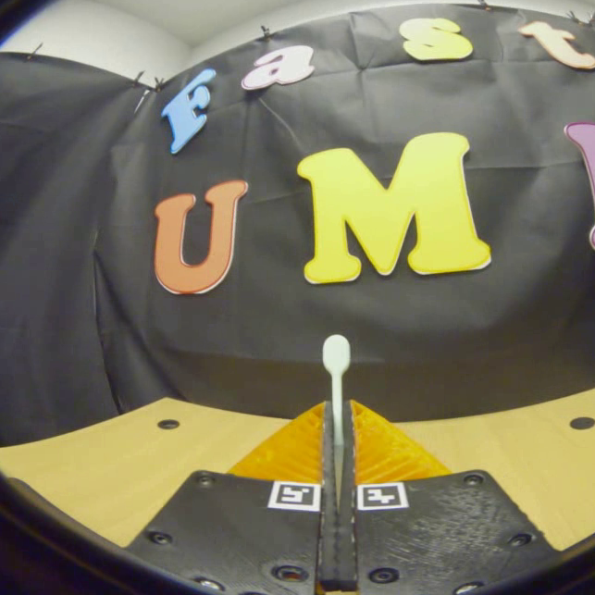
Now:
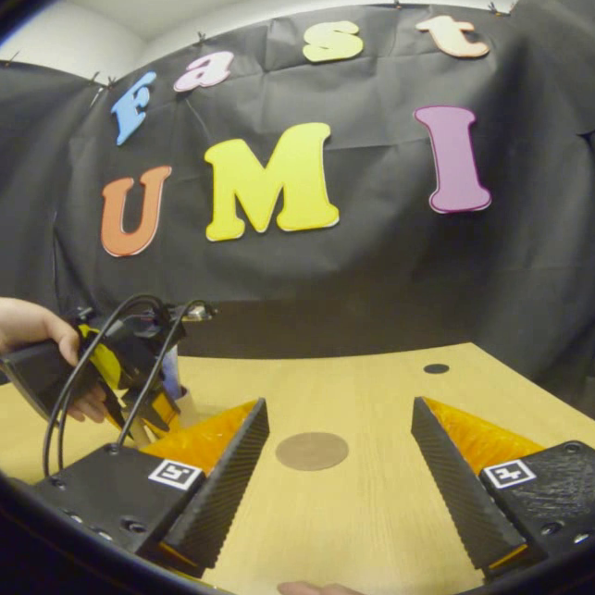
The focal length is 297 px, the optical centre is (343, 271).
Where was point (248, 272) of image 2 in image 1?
[366, 326]
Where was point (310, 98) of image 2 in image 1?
[427, 103]
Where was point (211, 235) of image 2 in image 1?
[312, 275]
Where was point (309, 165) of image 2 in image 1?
[448, 187]
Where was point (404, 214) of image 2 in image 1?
[566, 254]
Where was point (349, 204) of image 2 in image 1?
[500, 240]
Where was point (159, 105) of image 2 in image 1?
[224, 107]
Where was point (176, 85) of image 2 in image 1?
[244, 82]
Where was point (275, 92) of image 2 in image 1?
[379, 93]
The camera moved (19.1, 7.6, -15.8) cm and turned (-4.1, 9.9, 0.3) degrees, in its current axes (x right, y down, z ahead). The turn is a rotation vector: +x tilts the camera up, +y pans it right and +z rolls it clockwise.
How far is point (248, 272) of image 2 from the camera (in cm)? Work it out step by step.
Match in image 1: (366, 326)
Lens distortion: too large to triangulate
Estimated depth ≈ 71.3 cm
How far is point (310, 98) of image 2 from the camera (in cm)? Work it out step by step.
Match in image 1: (427, 103)
Lens distortion: too large to triangulate
Estimated depth ≈ 71.2 cm
